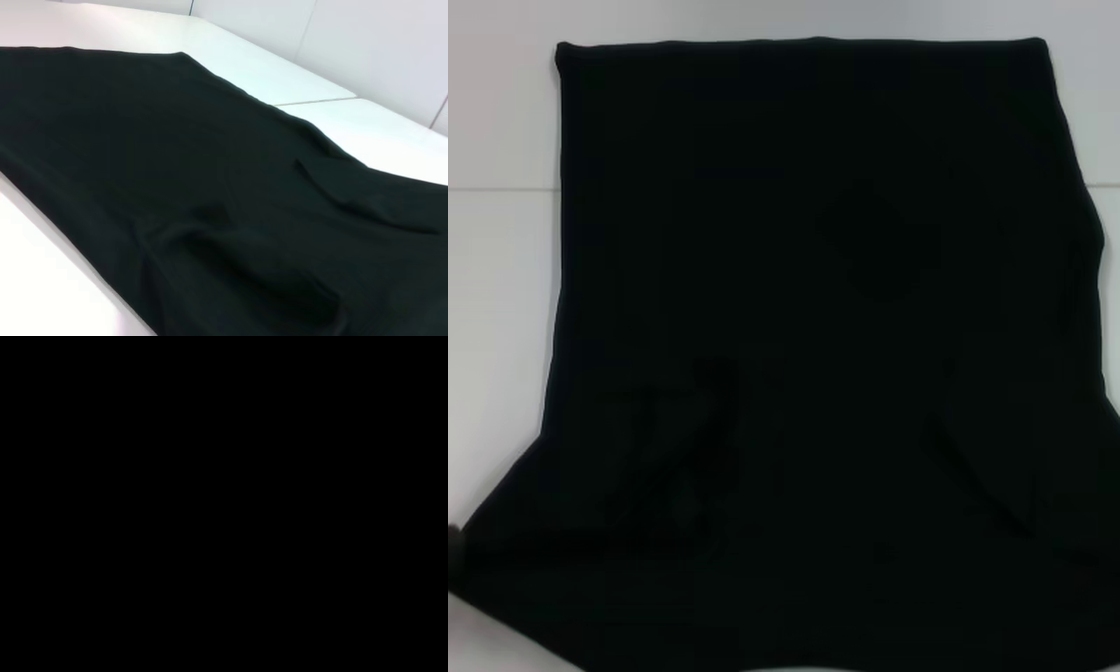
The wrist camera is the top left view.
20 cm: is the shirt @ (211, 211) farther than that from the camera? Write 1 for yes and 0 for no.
1
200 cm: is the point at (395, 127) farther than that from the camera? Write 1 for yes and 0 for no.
0
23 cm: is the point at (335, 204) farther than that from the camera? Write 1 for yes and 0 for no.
1
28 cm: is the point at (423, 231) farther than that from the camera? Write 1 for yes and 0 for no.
1
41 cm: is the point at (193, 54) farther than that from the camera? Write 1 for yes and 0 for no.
1
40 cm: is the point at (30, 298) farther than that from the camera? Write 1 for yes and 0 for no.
0
